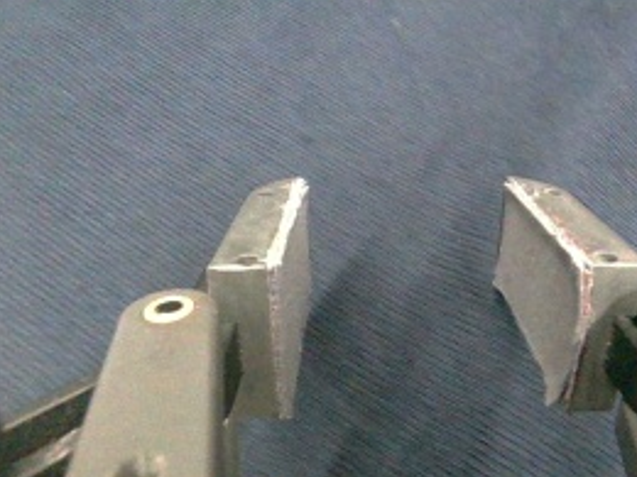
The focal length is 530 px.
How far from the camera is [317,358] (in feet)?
0.465

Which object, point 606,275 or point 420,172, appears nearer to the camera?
point 606,275

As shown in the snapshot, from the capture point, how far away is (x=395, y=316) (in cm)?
14.3

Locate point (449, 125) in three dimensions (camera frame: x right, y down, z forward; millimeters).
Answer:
(42, -36, 169)

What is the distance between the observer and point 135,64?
17.9 centimetres

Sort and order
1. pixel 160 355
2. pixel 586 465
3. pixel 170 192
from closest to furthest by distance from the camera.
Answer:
pixel 160 355
pixel 586 465
pixel 170 192

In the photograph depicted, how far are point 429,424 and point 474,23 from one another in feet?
0.454

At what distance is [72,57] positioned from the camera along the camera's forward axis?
0.181 metres

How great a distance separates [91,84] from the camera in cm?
17.7

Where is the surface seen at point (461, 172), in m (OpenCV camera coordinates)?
(0.045, -0.020, 0.162)

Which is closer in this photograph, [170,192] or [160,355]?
[160,355]

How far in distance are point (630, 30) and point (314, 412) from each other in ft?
0.562

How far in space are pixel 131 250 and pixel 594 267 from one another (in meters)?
0.120

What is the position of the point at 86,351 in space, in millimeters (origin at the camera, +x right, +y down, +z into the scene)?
(-58, 29, 140)

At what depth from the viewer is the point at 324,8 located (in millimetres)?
189

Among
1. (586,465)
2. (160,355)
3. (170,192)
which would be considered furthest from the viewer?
(170,192)

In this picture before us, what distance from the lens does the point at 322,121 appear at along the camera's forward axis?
171 mm

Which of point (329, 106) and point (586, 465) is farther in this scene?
point (329, 106)

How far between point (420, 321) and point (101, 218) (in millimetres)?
94

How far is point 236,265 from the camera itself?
0.084m

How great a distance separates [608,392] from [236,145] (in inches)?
4.87

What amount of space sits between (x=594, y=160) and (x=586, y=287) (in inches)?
3.81

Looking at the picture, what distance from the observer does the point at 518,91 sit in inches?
6.88
